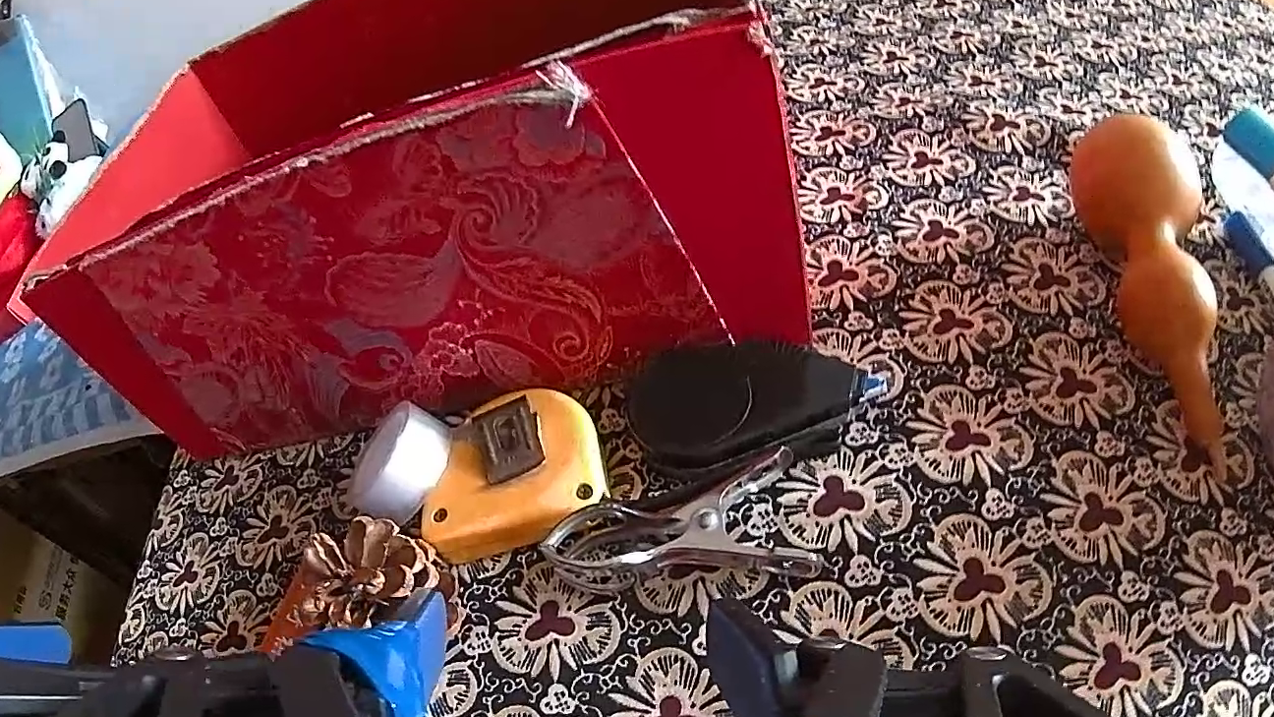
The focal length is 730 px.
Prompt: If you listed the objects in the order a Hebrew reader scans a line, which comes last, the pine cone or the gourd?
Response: The pine cone.

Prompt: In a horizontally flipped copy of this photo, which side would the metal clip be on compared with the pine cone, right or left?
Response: Left.

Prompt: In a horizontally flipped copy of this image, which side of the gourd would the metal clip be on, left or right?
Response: Right.

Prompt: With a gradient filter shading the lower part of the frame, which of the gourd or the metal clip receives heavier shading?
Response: The metal clip.

